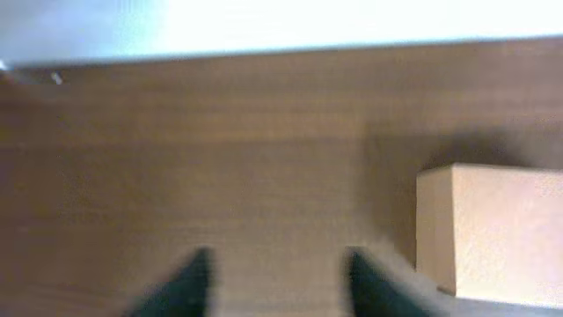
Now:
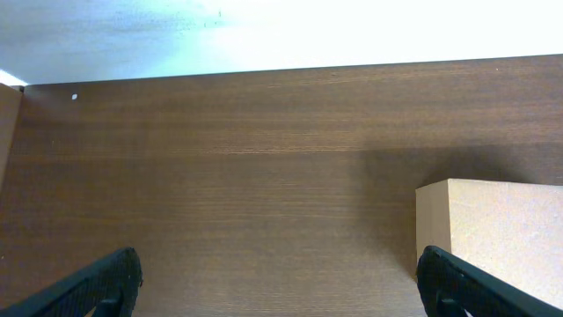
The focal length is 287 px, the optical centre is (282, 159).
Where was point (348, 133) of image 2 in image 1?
[347, 117]
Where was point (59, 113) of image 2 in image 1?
[40, 96]
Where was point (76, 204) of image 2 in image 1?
[62, 192]
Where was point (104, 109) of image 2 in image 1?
[89, 92]
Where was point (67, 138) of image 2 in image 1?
[50, 123]
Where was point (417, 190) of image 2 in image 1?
[418, 175]
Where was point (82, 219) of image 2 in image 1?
[68, 208]
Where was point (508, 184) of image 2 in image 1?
[515, 170]
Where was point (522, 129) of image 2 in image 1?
[527, 112]
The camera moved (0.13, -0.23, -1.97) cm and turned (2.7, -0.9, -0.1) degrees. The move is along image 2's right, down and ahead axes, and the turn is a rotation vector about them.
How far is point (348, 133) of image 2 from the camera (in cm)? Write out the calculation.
Match in image 1: (347, 117)
Lens distortion: small
Without the rotation = (347, 117) rotated by (-2.7, 0.9, 0.1) degrees = (351, 131)
Disparity in x = 351 − 348 = 3 px, too small to triangulate
Depth ≈ 45.9 cm
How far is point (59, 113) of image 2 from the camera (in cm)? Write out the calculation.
Match in image 1: (40, 96)
Lens distortion: small
Without the rotation = (40, 96) rotated by (-2.7, 0.9, 0.1) degrees = (50, 110)
Disparity in x = 50 − 59 = -9 px, too small to triangulate
Depth ≈ 50.9 cm
